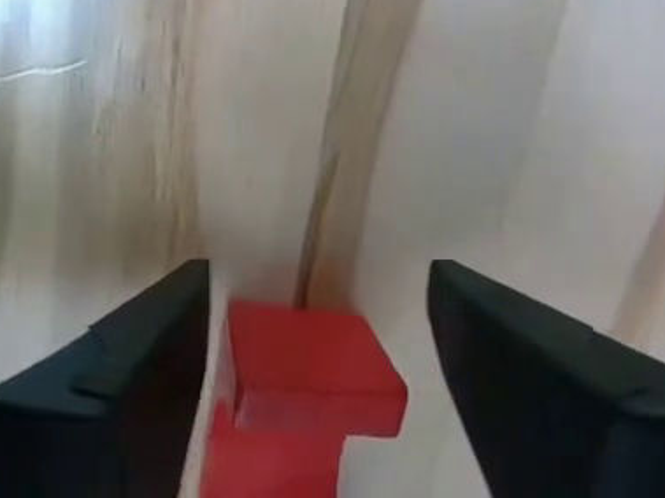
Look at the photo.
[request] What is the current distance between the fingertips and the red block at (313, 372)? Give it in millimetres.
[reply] roughly 17 millimetres
